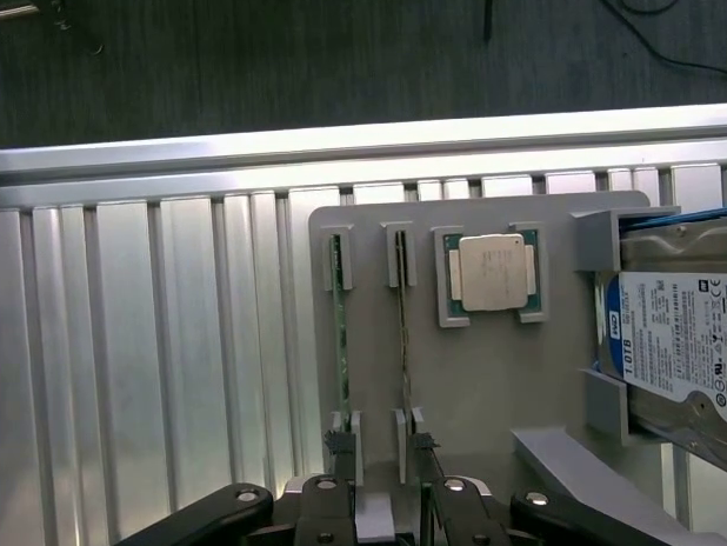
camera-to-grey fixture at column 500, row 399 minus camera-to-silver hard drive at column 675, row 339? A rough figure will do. ~7cm.
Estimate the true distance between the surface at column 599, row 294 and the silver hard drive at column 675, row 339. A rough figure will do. ~6cm.
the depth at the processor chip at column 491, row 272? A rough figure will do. ~27cm.
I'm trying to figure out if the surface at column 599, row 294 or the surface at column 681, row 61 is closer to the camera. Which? The surface at column 599, row 294.
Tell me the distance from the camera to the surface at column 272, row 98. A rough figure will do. ~112cm.
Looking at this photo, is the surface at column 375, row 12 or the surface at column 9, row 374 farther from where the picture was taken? The surface at column 375, row 12.
